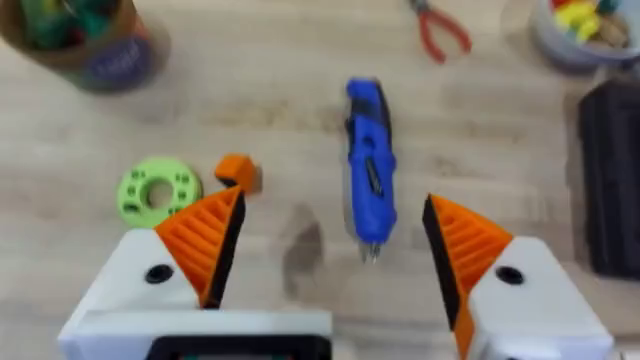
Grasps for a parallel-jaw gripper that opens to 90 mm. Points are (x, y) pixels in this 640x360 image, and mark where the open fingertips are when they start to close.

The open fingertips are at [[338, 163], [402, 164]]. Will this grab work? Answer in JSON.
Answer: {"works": true}

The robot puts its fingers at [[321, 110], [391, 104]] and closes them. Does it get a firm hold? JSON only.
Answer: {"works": false, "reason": "off_balance"}

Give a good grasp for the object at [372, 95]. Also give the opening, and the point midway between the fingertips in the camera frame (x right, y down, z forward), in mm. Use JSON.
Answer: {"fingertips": [[338, 167], [402, 165]], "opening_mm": 76, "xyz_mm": [54, -10, 432]}

